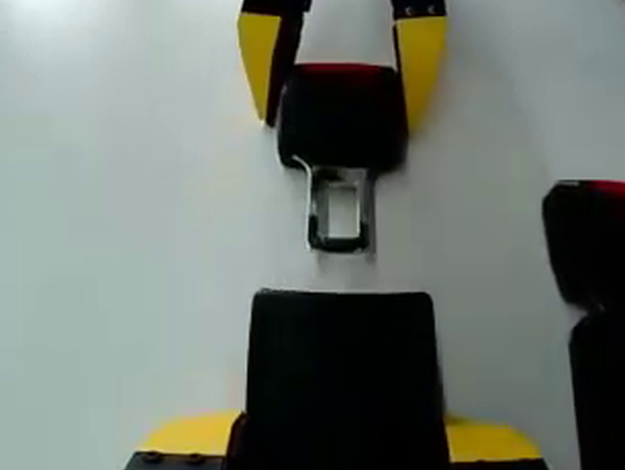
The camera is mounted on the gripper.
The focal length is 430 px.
Input: Estimate the distance between the camera and the spot at <405, 227>.
A: 6.4 inches
B: 4.3 inches
Output: A
Input: Along the viewing direction, how far away is the spot at <45, 364>?
A: 5.4 inches
B: 3.3 inches
Output: A
Input: how far past the spot at <146, 266> is the spot at <82, 11>, depth-wise
A: 4.3 inches
B: 2.4 inches
Output: A
